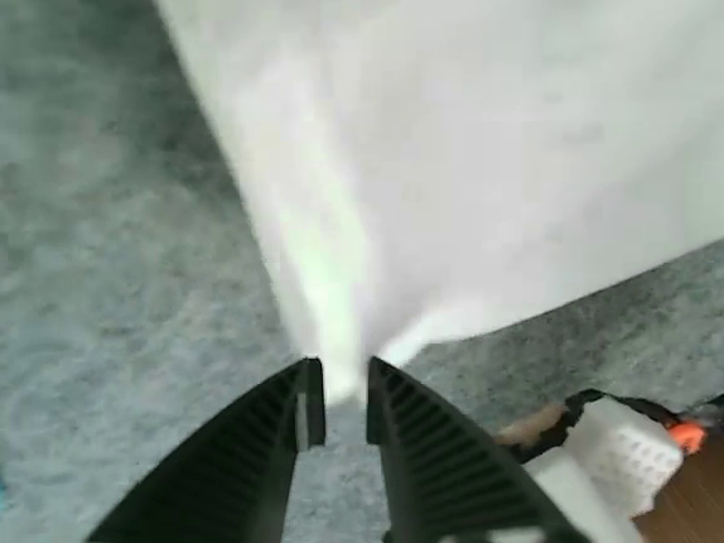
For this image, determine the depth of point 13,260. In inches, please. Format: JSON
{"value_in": 4.7}
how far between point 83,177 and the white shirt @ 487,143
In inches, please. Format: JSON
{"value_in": 3.4}
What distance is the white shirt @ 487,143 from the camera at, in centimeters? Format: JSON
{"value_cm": 13.2}
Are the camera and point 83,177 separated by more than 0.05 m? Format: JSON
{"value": true}
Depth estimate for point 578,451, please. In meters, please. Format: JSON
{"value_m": 0.221}
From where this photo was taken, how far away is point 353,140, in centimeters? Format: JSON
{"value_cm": 12.3}
